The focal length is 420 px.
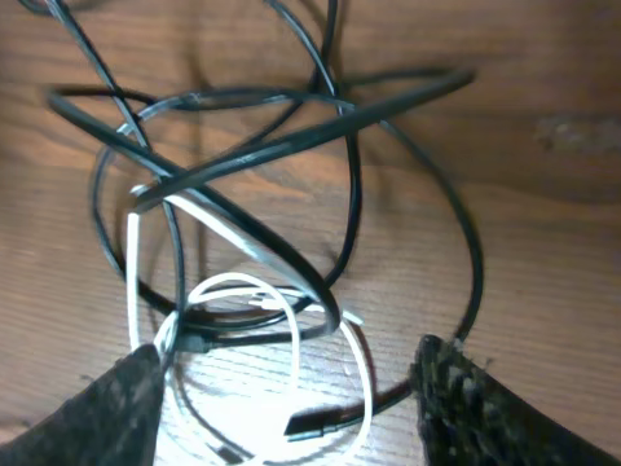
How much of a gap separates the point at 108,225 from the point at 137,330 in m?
0.061

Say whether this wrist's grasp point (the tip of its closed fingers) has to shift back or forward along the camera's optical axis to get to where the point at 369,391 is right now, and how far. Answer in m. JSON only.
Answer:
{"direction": "forward", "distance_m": 0.108}

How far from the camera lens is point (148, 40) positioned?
227mm

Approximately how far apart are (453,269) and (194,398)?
0.146m

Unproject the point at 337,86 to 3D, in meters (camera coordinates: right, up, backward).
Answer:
(0.013, 0.074, -0.211)

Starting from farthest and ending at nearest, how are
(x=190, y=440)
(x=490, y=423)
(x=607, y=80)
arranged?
(x=190, y=440) → (x=607, y=80) → (x=490, y=423)

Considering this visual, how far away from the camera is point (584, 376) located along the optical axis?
0.631ft

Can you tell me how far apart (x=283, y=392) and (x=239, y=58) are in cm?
17.4

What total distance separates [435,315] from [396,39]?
134 millimetres

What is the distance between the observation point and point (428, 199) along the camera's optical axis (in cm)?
20.4

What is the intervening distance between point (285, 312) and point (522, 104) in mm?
148

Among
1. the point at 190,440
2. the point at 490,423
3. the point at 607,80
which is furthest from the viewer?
the point at 190,440

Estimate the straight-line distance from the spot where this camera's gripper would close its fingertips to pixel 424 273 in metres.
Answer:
0.125

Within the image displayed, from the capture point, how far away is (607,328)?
19.1 centimetres

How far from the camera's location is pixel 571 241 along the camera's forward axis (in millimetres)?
194

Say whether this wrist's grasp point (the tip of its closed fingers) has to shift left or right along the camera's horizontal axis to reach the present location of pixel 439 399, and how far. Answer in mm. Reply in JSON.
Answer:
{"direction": "right", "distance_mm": 32}

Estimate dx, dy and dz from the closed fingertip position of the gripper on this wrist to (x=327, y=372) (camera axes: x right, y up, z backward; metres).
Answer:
(0.016, -0.034, -0.113)

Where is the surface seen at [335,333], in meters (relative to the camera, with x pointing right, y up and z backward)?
(0.012, -0.049, -0.208)

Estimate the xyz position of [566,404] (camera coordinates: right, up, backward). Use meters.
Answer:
(0.112, -0.075, -0.193)

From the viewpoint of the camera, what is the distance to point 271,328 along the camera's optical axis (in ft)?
0.698

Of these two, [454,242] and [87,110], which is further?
[87,110]

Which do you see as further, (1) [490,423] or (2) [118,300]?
(2) [118,300]

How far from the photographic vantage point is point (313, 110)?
21.3 cm

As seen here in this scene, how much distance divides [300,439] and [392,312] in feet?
0.257

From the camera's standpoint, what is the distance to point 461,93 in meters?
0.203

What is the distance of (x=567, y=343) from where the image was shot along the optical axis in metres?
0.193

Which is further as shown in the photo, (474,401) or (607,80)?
(607,80)
